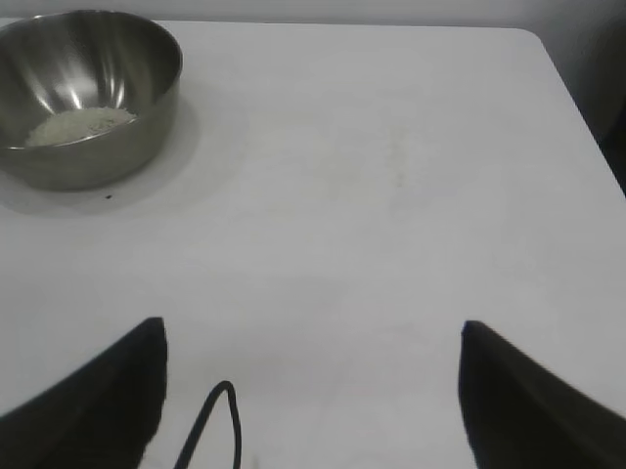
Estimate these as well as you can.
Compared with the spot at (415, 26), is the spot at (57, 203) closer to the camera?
yes
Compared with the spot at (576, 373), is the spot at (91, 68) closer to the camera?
no
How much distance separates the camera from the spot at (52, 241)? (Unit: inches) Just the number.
16.8
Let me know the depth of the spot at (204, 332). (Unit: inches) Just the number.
14.6
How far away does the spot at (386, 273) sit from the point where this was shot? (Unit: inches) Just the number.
16.0
